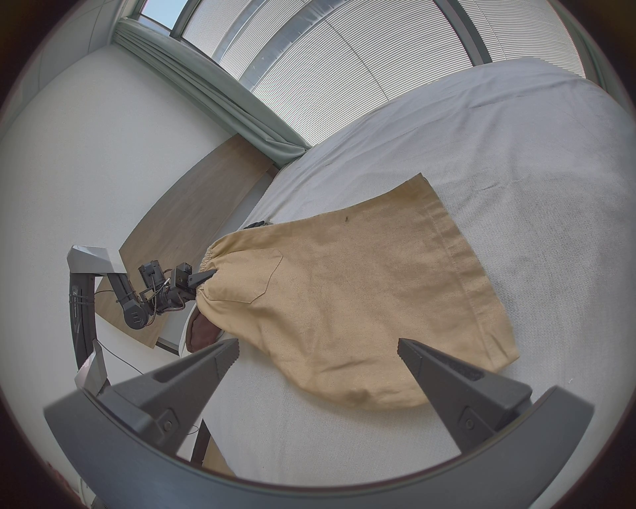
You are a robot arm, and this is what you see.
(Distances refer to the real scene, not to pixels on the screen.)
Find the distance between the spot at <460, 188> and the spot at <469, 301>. ~15.0 centimetres
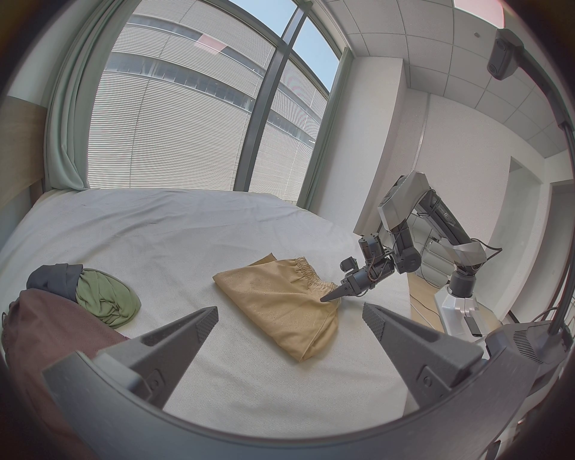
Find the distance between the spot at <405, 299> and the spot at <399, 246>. ~33.2 centimetres
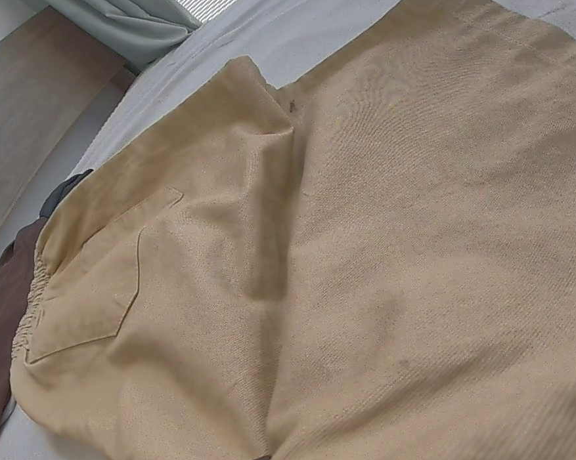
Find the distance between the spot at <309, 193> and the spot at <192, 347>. ~7.9 centimetres
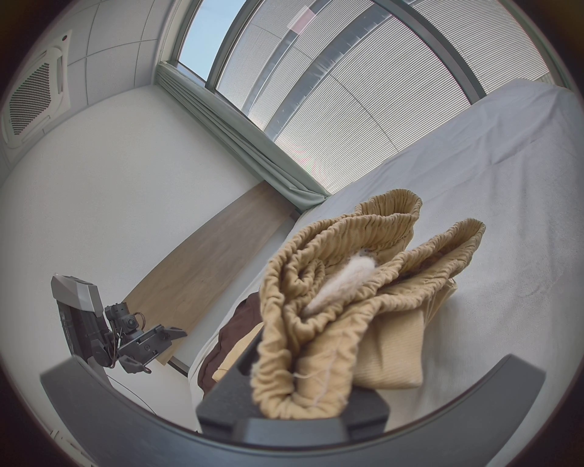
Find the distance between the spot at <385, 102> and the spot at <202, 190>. ~140.0 centimetres
